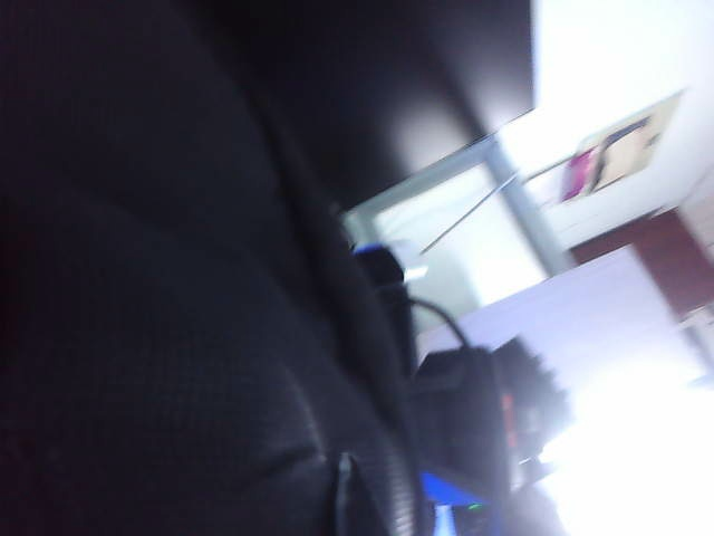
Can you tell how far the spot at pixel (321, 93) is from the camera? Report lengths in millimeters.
The depth is 554 mm.
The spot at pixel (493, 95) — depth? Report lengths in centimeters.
The spot at pixel (493, 95) sits about 65.5 cm away.
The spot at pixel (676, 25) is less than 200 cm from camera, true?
yes
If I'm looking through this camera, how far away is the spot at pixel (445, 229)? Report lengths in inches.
Maybe 36.0 in.
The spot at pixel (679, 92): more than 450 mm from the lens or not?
yes
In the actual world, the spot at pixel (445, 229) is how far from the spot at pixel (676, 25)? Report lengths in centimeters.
I get 53.2 cm.
